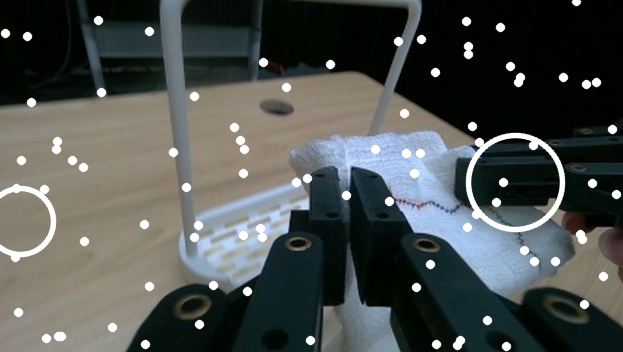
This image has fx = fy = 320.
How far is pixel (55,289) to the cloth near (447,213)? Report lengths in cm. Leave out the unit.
24.0
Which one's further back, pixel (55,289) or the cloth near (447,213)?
pixel (55,289)
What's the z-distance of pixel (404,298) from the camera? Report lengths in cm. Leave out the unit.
7.0
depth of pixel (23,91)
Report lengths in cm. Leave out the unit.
119.9
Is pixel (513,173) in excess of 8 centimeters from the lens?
Yes.
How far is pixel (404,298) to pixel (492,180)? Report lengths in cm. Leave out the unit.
8.9
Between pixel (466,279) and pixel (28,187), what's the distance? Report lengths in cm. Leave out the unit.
33.3
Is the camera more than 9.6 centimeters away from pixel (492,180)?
Yes.
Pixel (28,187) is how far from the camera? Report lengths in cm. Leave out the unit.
26.2
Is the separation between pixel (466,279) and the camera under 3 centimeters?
No.
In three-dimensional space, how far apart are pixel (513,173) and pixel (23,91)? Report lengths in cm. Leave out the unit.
162.0
